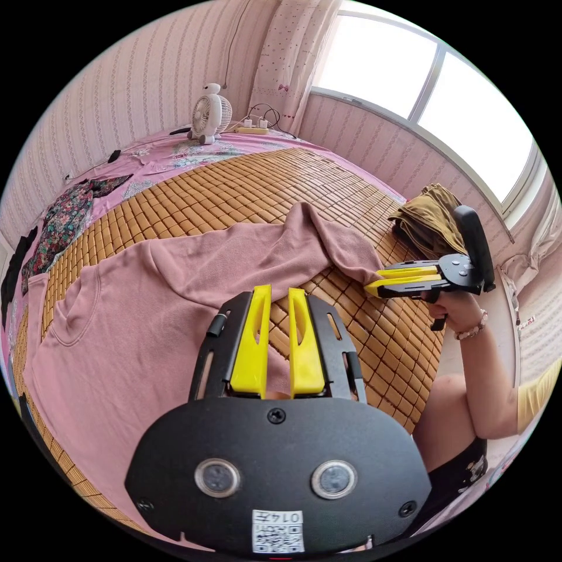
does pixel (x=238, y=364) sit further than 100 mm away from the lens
No.
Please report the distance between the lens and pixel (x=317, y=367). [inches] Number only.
2.7
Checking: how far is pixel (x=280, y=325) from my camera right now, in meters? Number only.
0.213
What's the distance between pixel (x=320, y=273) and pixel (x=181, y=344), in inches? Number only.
9.2
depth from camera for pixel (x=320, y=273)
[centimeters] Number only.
27.6
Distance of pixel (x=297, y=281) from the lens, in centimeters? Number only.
24.2
